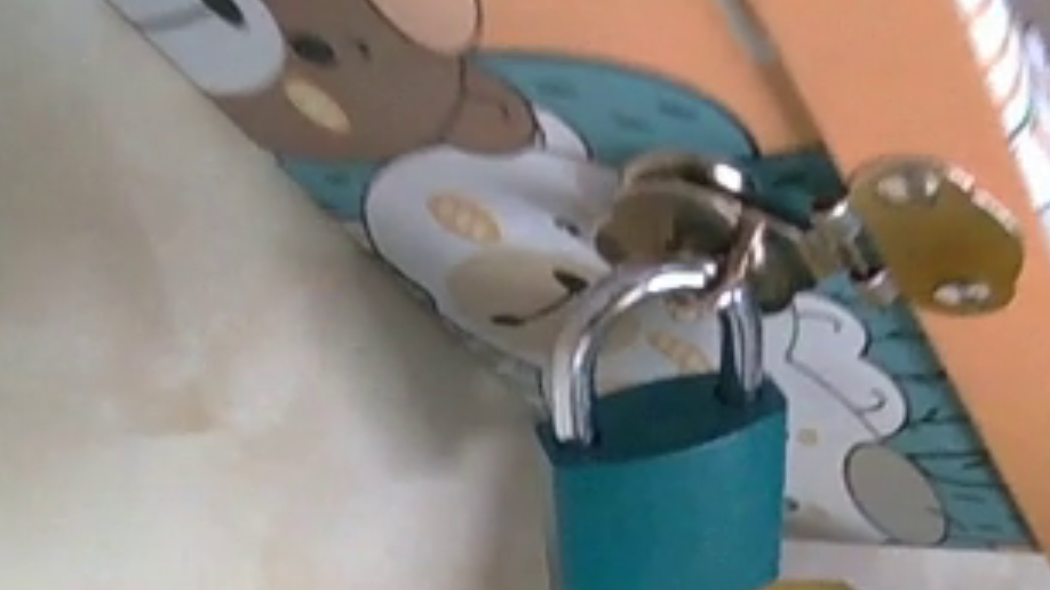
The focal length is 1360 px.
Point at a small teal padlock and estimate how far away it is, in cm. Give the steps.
Location: (667, 526)
Opposite edges: (552, 457), (784, 439)
Span in pixels = sqrt((784 - 552)^2 + (457 - 439)^2) = 233 px
Real span ≈ 2.3 cm
Depth = focal length * real span / span in pixels = 1360 * 2.3 / 233 = 13.4 cm
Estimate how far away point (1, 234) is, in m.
0.111
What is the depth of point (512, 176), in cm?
12.7
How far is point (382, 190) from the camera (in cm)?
13.5
